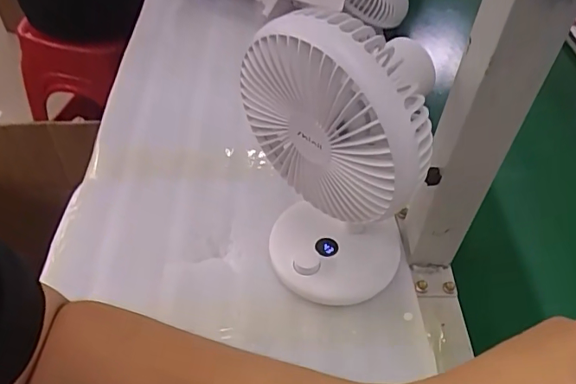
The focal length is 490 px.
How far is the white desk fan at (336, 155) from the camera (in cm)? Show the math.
Opposite edges: (338, 12), (331, 305)
Physical size ≈ 20.2 cm
Size in pixels = √((338 - 331)² + (305 - 12)²) = 293 px
Distance = focal length · physical size / size in pixels = 490 · 20.2 / 293 = 33.8 cm
